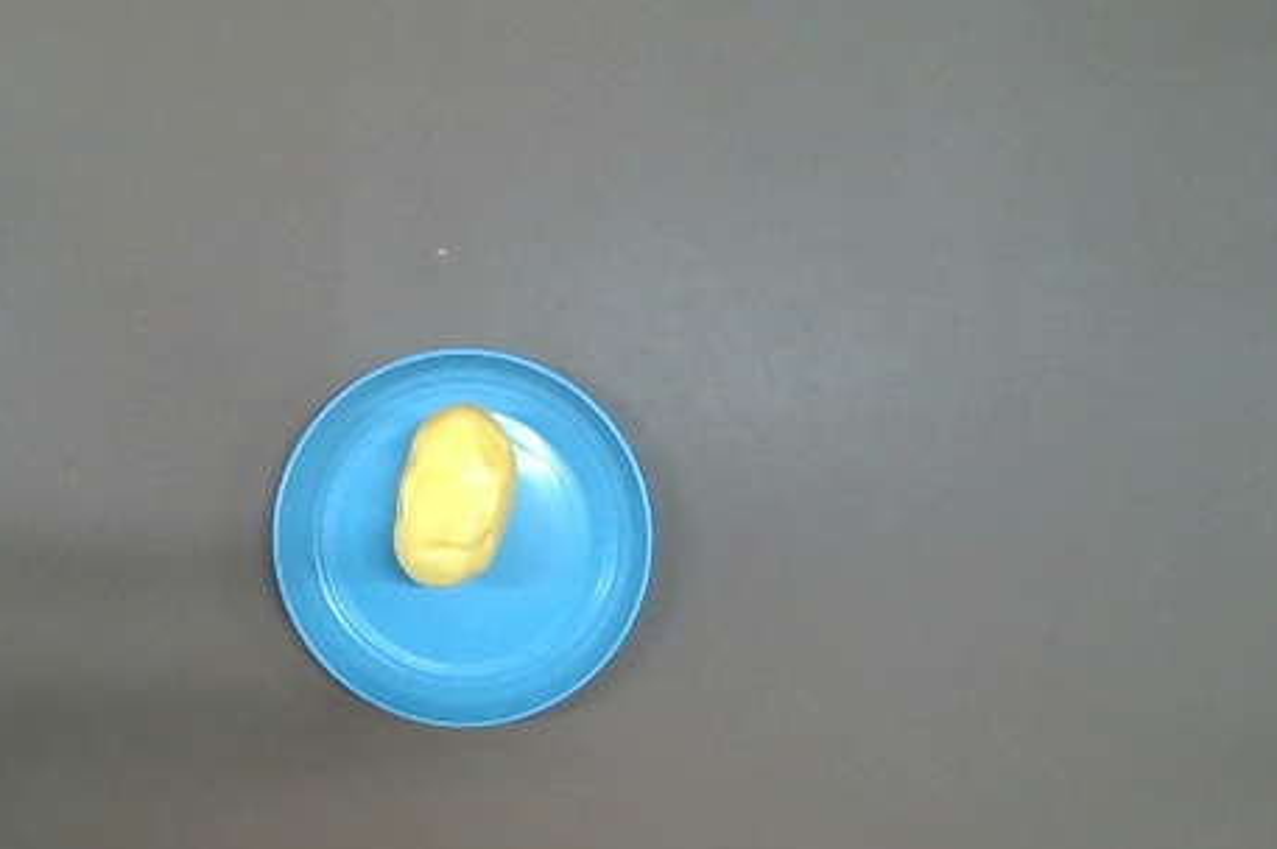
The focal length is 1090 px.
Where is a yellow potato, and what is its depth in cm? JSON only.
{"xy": [459, 478], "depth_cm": 52.8}
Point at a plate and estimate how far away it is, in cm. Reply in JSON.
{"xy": [490, 652], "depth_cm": 58.7}
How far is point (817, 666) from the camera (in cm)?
59.4
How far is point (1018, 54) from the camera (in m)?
0.56
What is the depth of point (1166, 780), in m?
0.60
